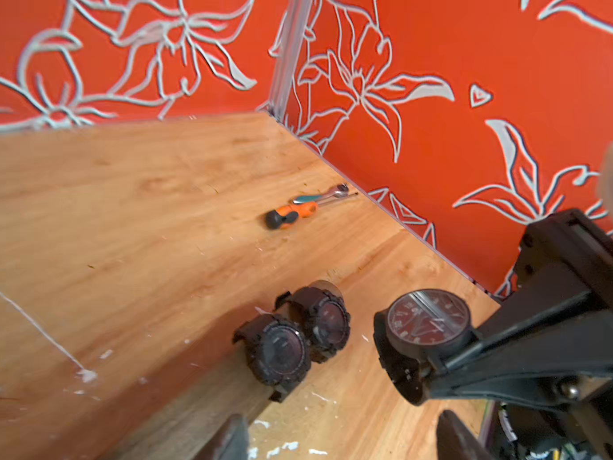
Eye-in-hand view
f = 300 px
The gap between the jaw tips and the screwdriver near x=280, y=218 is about 40.0 centimeters.
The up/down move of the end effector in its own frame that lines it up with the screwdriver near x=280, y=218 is 7.3 centimeters down.
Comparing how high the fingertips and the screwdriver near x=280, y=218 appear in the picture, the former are lower.
